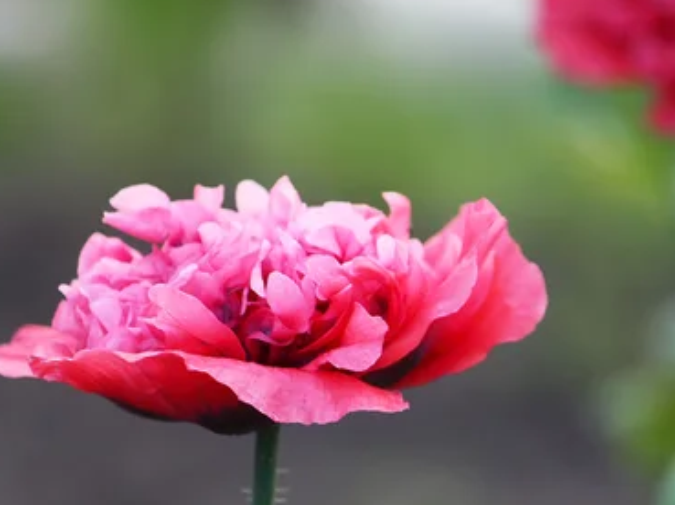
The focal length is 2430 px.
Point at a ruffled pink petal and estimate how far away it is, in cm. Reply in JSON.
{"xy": [218, 386], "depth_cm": 33.9}
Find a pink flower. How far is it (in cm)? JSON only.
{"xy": [275, 310], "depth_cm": 34.3}
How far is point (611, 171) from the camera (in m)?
0.640
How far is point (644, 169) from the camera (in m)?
0.650
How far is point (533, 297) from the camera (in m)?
0.354
